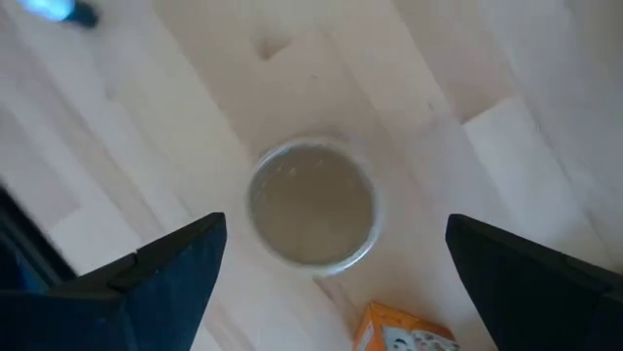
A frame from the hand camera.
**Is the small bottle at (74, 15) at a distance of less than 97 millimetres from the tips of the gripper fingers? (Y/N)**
N

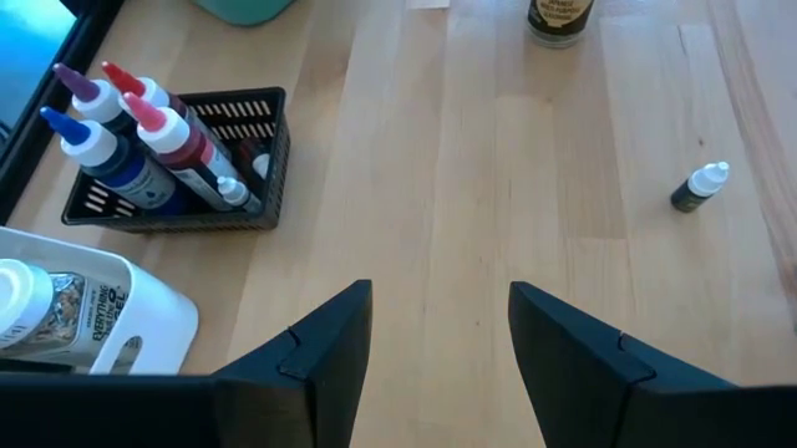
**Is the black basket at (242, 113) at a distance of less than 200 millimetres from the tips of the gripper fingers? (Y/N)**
N

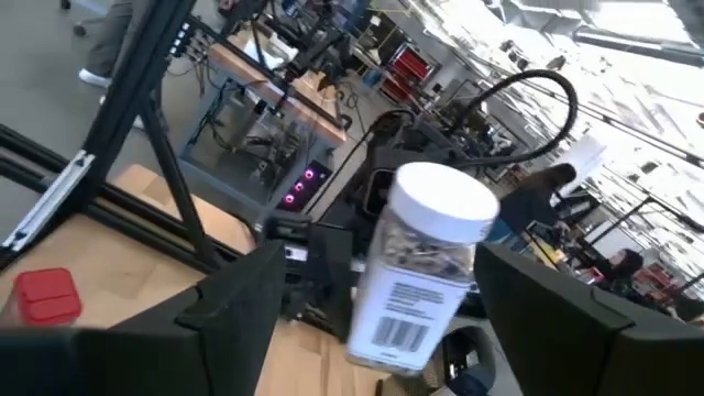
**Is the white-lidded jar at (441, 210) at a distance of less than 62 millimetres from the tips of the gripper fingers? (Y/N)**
Y

